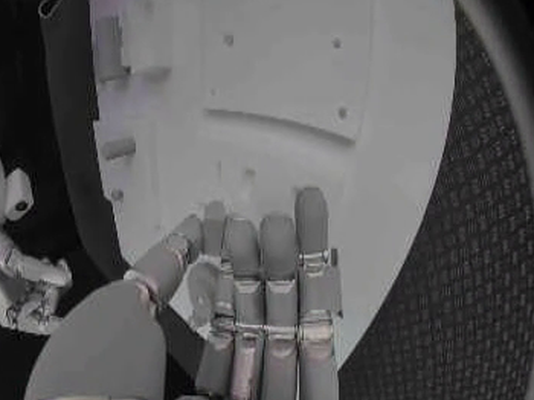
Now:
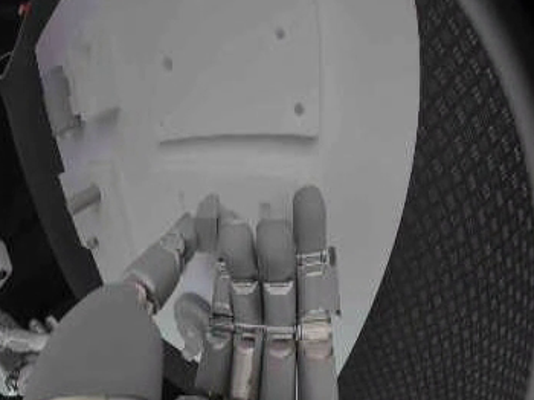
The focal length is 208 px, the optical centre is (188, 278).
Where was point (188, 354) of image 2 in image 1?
[197, 324]
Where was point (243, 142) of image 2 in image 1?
[287, 130]
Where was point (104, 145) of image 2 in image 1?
[148, 102]
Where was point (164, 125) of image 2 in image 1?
[214, 95]
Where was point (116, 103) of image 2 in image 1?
[169, 63]
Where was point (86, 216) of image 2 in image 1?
[115, 166]
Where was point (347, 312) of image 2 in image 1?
[355, 312]
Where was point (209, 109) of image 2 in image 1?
[261, 91]
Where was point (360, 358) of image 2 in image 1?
[359, 362]
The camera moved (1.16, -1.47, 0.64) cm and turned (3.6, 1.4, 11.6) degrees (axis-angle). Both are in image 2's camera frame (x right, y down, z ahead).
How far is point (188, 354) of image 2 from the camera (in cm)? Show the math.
Same point in image 1: (197, 324)
Lens distortion: too large to triangulate
Estimated depth ≈ 24.2 cm
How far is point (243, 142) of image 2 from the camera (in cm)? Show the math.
Same point in image 1: (287, 130)
Lens distortion: too large to triangulate
Estimated depth ≈ 10.9 cm
